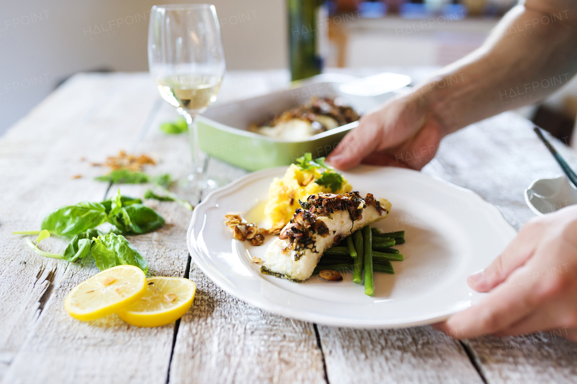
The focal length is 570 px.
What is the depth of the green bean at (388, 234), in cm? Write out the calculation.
Endpoints: (372, 232), (404, 235)
Physical size ≈ 3.1 cm
Size in the image = √((404 - 372)² + (235 - 232)²) = 32 px
Distance = focal length × physical size / size in the image = 570 × 3.1 / 32 = 55.2 cm
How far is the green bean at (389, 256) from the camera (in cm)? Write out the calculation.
Endpoints: (372, 254), (403, 258)
Physical size ≈ 2.8 cm
Size in the image = √((403 - 372)² + (258 - 254)²) = 31 px
Distance = focal length × physical size / size in the image = 570 × 2.8 / 31 = 51.5 cm
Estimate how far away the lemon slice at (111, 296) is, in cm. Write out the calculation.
Endpoints: (67, 311), (144, 273)
Physical size ≈ 6.8 cm
Size in the image = √((144 - 67)² + (311 - 273)²) = 86 px
Distance = focal length × physical size / size in the image = 570 × 6.8 / 86 = 45.1 cm
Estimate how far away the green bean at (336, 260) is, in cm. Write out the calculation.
Endpoints: (319, 259), (354, 260)
Physical size ≈ 3.1 cm
Size in the image = √((354 - 319)² + (260 - 259)²) = 35 px
Distance = focal length × physical size / size in the image = 570 × 3.1 / 35 = 50.5 cm
